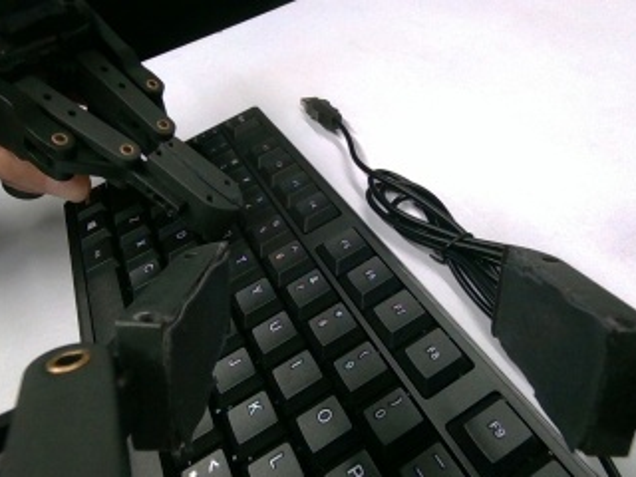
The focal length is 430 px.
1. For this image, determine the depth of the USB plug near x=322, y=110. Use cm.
Somewhere near 26.6 cm.
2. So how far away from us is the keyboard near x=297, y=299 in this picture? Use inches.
It's about 6.4 in away.
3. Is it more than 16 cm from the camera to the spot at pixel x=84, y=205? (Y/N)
Y
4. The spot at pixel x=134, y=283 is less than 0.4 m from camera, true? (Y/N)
Y
